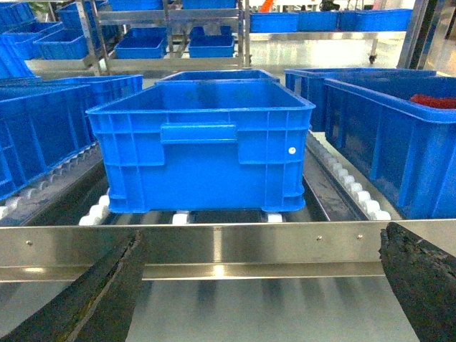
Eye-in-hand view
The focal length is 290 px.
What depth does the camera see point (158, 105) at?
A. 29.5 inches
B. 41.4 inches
A. 29.5 inches
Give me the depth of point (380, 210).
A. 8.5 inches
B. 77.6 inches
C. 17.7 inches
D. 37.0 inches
C. 17.7 inches
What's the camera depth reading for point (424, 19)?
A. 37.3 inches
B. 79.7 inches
A. 37.3 inches
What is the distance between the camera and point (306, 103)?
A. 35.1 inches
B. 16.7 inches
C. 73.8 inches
B. 16.7 inches
